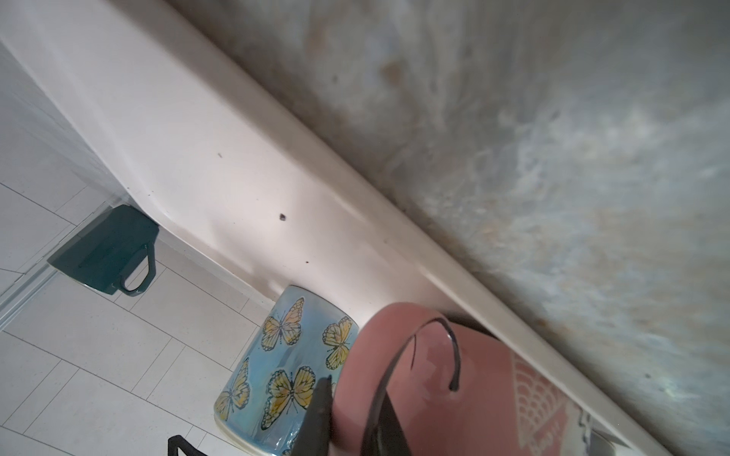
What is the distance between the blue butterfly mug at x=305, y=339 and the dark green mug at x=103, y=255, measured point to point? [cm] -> 34.6 cm
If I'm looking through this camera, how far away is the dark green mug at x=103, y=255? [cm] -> 35.5 cm
